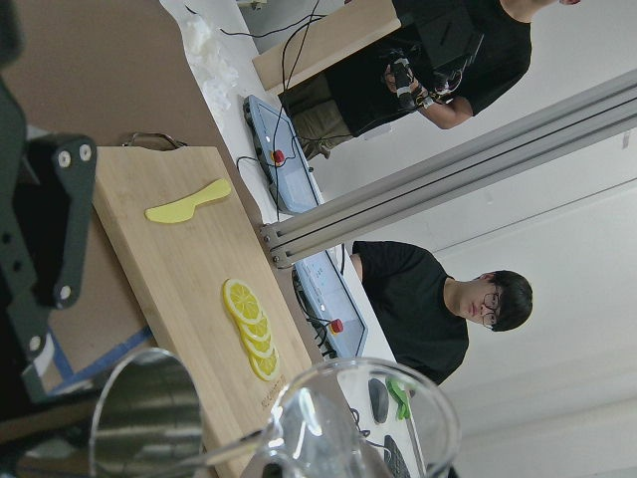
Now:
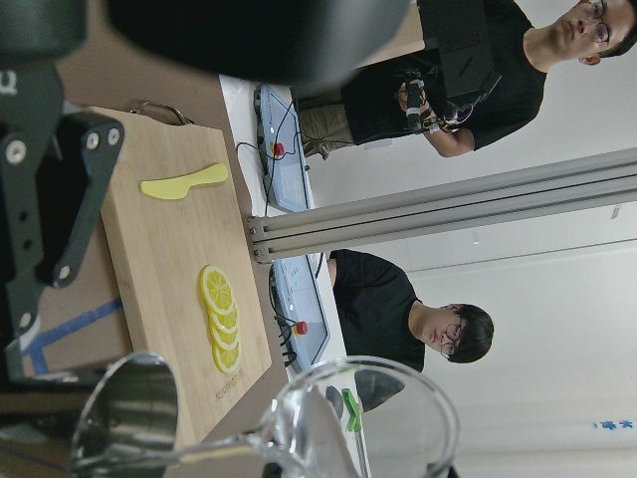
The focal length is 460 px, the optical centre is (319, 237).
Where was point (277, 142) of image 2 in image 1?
[275, 150]
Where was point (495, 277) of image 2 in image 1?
[523, 239]
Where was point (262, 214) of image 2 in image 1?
[273, 221]
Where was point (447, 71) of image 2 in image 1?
[428, 43]
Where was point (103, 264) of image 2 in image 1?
[124, 296]
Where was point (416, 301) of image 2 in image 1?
[447, 278]
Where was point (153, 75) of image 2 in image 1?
[138, 107]
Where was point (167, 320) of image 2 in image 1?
[198, 338]
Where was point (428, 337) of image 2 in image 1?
[467, 311]
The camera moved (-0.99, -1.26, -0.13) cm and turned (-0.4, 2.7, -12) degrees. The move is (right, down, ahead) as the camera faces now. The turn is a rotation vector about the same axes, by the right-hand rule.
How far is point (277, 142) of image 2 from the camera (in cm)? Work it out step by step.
Match in image 1: (275, 150)
Lens distortion: small
Without the rotation = (275, 150) rotated by (0.4, -2.7, 12) degrees = (273, 137)
Disparity in y = 137 − 142 = -5 px, too small to triangulate
Estimated depth ≈ 103.7 cm
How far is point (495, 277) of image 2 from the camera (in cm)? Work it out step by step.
Match in image 1: (523, 239)
Lens distortion: small
Without the rotation = (523, 239) rotated by (0.4, -2.7, 12) degrees = (493, 275)
Disparity in x = 493 − 495 = -2 px, too small to triangulate
Estimated depth ≈ 246.7 cm
